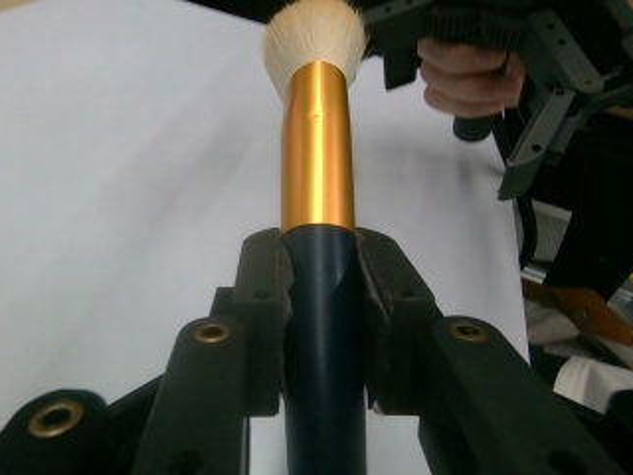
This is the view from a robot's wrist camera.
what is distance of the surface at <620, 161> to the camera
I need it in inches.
15 in
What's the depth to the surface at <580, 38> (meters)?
0.19 m
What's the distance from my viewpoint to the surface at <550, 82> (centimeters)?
18 cm
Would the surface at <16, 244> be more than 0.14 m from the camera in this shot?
yes
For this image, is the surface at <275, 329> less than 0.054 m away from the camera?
no
